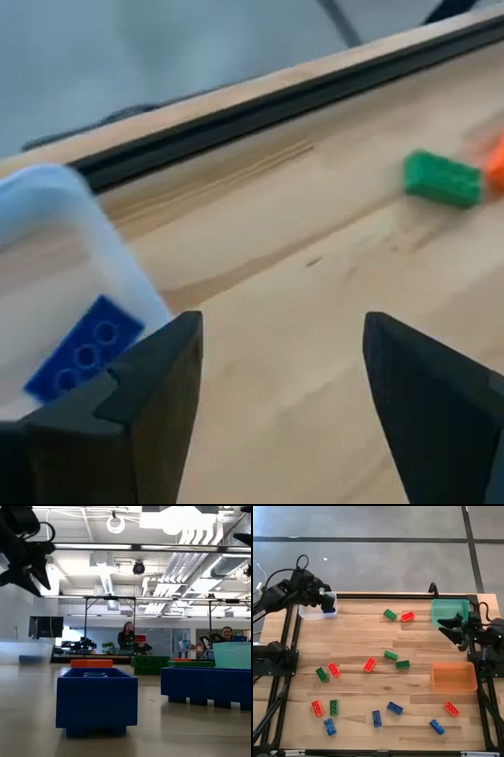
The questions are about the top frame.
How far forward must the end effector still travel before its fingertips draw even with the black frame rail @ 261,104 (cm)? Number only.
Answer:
27.1
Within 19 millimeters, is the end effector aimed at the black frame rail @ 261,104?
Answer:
no
